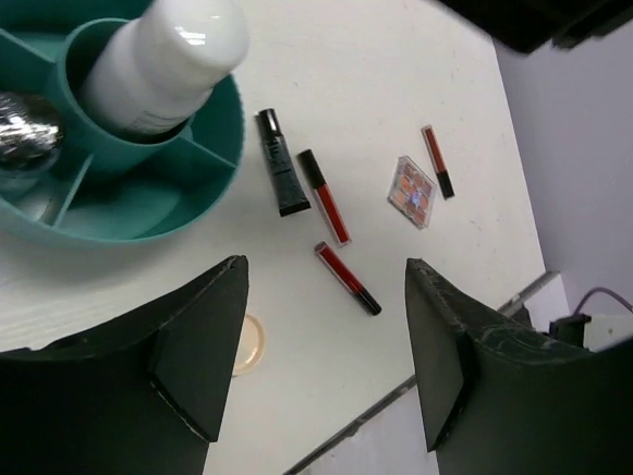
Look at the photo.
- A point one quarter of the way from the compact toward the silver cap located at x=22, y=139 lies on which side of the compact, right or left?
- left
- If someone meant to list the silver cap located at x=22, y=139 and the palette from left to right but mistakenly went right to left, which would they name first, the palette or the silver cap located at x=22, y=139?
- the palette
- Left or right: which direction should I push the palette to widen its gap from the photo's centre line?
- right
- Which edge of the image, left or right, is the compact closer to than the gripper is?
- left
- Suppose you list the objects from nearest to farthest relative to the camera. Is the palette listed earlier than the compact?
- no
- If a fog effect that thickens with distance were added to this image, which of the palette or the silver cap located at x=22, y=139 would stay more clearly visible?
- the silver cap
